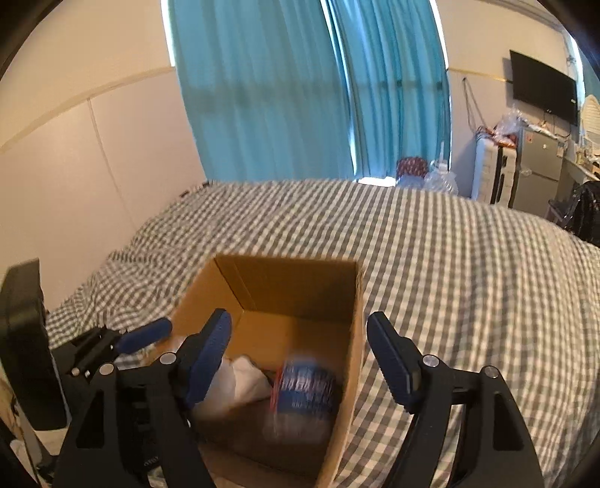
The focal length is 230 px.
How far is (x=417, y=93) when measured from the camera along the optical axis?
1401mm

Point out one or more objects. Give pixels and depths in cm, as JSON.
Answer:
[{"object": "floss-pick jar", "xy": [302, 394], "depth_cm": 17.0}]

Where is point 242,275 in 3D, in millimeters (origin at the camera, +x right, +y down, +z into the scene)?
(-70, 29, 279)

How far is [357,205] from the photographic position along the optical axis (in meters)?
0.441

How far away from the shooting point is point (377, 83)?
1.495 meters

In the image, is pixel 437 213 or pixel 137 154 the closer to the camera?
pixel 437 213

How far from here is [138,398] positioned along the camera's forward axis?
56 millimetres

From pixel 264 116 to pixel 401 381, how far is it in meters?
1.205

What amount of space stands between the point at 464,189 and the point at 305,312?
1993 mm

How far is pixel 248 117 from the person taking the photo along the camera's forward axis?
0.928 meters

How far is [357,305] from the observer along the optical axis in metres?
0.180

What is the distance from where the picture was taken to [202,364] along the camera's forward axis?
0.247 ft

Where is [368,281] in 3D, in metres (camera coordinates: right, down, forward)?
(0.097, 0.042, 0.317)

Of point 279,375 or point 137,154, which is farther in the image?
point 137,154

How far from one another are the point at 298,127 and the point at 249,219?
99.6 centimetres

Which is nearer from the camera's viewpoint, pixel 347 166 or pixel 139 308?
pixel 139 308

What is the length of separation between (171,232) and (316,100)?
1.318 meters

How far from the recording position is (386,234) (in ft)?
1.202
